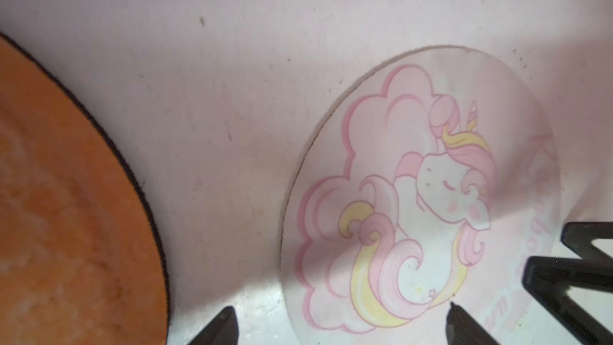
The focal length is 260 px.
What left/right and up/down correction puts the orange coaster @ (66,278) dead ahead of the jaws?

Left 9.1 cm / up 2.1 cm.

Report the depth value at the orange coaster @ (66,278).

8.6 cm.

